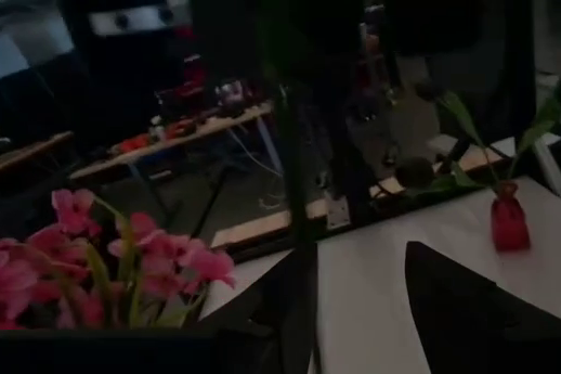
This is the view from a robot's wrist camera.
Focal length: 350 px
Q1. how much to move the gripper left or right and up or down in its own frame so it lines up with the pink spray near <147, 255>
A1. Left: 12.5 cm; down: 5.1 cm

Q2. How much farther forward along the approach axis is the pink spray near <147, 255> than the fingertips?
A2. 9.3 cm

